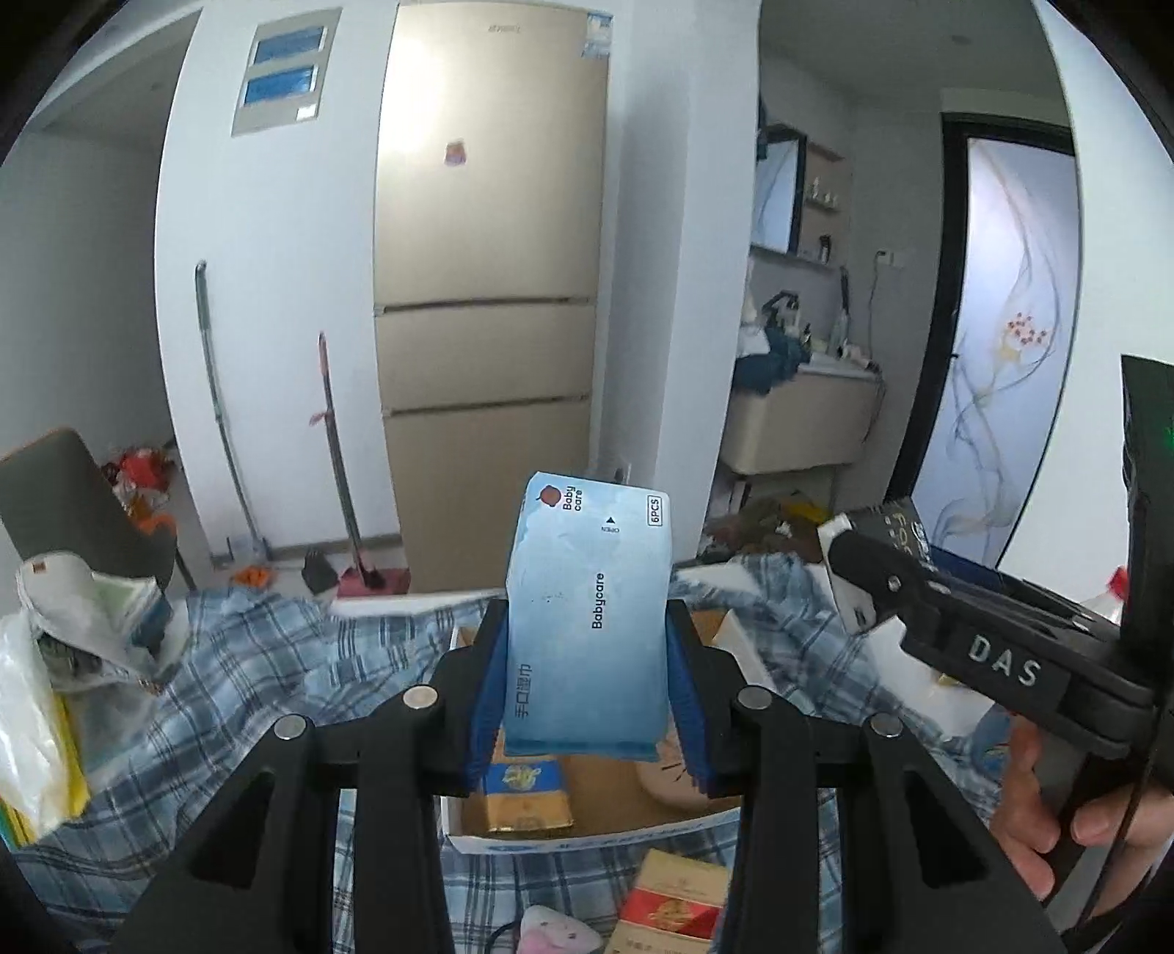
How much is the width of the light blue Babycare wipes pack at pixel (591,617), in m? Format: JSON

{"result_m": 0.041}

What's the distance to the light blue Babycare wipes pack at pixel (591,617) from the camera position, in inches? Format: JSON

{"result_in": 4.4}

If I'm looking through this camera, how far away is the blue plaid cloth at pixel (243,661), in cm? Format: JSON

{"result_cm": 28.6}

